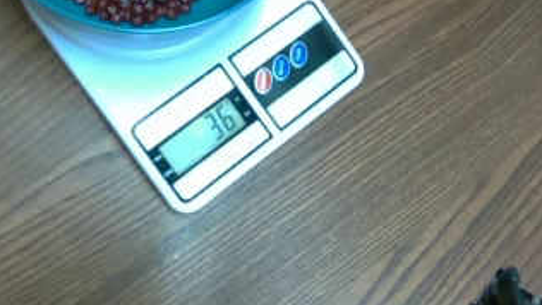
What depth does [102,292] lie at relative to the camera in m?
0.320

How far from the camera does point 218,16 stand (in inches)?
9.85

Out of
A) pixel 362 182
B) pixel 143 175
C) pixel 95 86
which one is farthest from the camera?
pixel 362 182

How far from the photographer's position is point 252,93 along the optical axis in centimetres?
33.6

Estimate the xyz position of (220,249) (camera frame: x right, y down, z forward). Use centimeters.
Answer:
(-3.1, 5.8, 33.9)

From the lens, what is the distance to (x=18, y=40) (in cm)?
32.5

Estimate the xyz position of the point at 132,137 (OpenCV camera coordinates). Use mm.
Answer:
(-80, -9, 314)

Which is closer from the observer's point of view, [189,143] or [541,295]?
[189,143]

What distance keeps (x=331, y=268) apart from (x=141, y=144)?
0.139 metres

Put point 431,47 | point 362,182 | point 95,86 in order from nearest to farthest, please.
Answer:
point 95,86 < point 362,182 < point 431,47

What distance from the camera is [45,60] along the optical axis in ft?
1.074

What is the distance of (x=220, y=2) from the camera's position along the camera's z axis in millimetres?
309

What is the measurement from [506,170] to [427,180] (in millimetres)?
58

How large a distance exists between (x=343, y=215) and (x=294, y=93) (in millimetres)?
83

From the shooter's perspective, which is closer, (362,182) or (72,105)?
(72,105)

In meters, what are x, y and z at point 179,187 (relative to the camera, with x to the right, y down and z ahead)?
(-0.054, 0.020, 0.321)

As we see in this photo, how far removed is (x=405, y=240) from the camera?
36.7 cm

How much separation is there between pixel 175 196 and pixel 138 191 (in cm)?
2.7

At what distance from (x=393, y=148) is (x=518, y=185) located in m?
0.091

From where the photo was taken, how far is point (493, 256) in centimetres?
37.9

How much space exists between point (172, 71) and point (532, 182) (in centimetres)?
25.2

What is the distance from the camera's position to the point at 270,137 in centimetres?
33.9

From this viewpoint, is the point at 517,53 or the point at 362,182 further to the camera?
the point at 517,53
